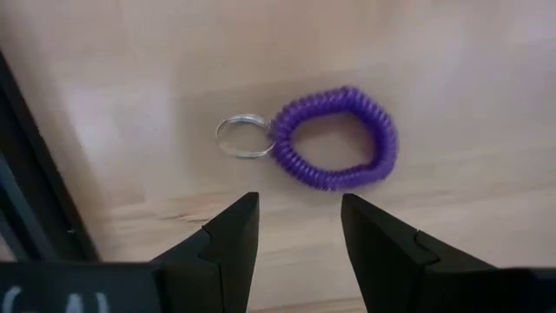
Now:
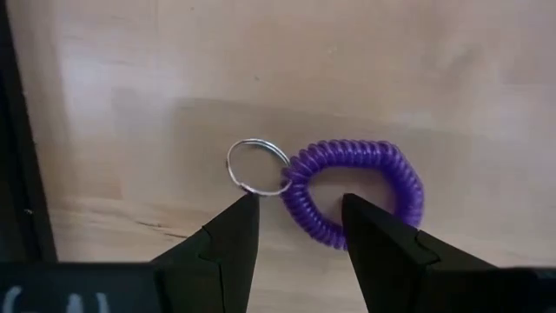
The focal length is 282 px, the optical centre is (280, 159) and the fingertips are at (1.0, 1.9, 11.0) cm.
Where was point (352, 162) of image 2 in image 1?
[321, 111]
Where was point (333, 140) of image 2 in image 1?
[301, 97]
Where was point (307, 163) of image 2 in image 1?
[284, 122]
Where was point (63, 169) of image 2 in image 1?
[89, 188]
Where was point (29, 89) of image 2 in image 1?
[43, 128]
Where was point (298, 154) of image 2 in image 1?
[275, 117]
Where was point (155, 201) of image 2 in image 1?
[173, 194]
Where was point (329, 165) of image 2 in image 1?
[303, 119]
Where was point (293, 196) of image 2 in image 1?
[281, 153]
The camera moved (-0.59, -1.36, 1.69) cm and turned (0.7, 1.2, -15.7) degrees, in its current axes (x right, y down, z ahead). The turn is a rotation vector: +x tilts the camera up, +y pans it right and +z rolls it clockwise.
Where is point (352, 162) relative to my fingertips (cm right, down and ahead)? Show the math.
In image 1: (321, 111)
Lens distortion: small
Without the rotation = (321, 111) rotated by (-0.7, -1.2, 15.7) degrees = (326, 127)
Parallax in y = 127 - 162 = -35 px
Pixels from centre = 127 - 159 = -32 px
Depth = (focal length × move down - pixels from centre × move ahead) / parallax = (282 × (-1.36) - (-32) × 1.69) / (-35) = (-383.52 - (-54.08)) / (-35) = -329.44 / (-35) = 9.4 cm
Right of the camera = (x - centre x) × depth / focal length = (352 - 280) × 9.4 / 282 = 2.4 cm
Down from the camera = (y - centre y) × depth / focal length = (162 - 159) × 9.4 / 282 = 0.1 cm
From the fingertips = (right, down, depth) - fingertips = (2.4, 0.1, 9.4) - (1.0, 1.9, 11.0) = (1.4, -1.8, -1.6) cm
If I closed now, would that point be between the fingertips? no
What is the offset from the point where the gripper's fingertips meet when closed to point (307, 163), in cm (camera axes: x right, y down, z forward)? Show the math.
In image 1: (284, 122)
Lens distortion: small
Without the rotation = (284, 122) rotated by (-0.7, -1.2, 15.7) degrees = (288, 127)
Parallax in y = 127 - 163 = -36 px
Pixels from centre = 127 - 159 = -32 px
Depth = (focal length × move down - pixels from centre × move ahead) / parallax = (282 × (-1.36) - (-32) × 1.69) / (-36) = (-383.52 - (-54.08)) / (-36) = -329.44 / (-36) = 9.2 cm
Right of the camera = (x - centre x) × depth / focal length = (307 - 280) × 9.2 / 282 = 0.9 cm
Down from the camera = (y - centre y) × depth / focal length = (163 - 159) × 9.2 / 282 = 0.1 cm
From the fingertips = (right, down, depth) - fingertips = (0.9, 0.1, 9.2) - (1.0, 1.9, 11.0) = (-0.1, -1.8, -1.8) cm
If I closed now, would that point be between the fingertips? no
